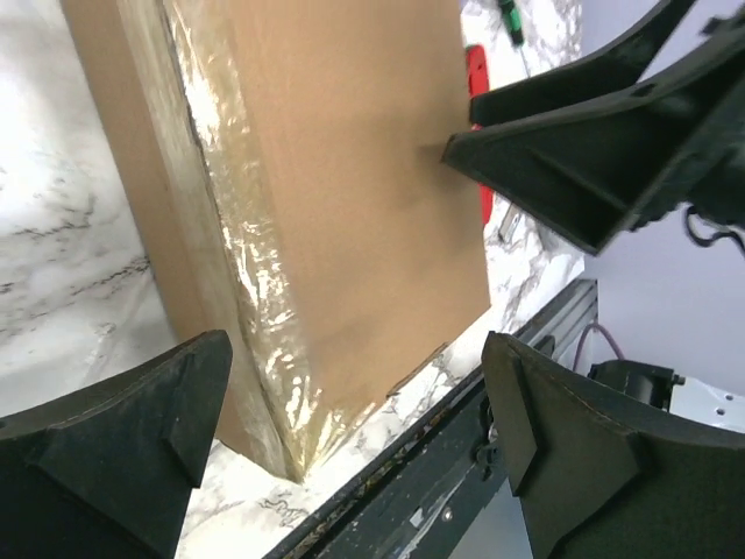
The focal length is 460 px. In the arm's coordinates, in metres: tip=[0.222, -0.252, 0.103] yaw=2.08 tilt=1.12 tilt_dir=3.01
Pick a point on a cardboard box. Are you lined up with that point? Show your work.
Cardboard box: pixel (281, 128)
Going straight down, the gripper lands at: (286, 331)
Error right in the picture: about -0.003 m
Error up in the picture: about 0.074 m
Picture right, in the arm's axes = (cos(yaw), sin(yaw)) = (cos(2.08), sin(2.08)) = (-0.487, 0.873)
Picture up, in the arm's axes = (-sin(yaw), cos(yaw)) = (-0.873, -0.487)
Move = error right * picture right + error up * picture up = -0.003 * (-0.487, 0.873) + 0.074 * (-0.873, -0.487) = (-0.063, -0.039) m
Target = tip + move = (0.222, -0.252) + (-0.063, -0.039) = (0.159, -0.291) m
Length of the move = sqrt((-0.063)^2 + (-0.039)^2) = 0.074 m
Lined up (within 0.02 m)? 0.074 >= 0.02, so no
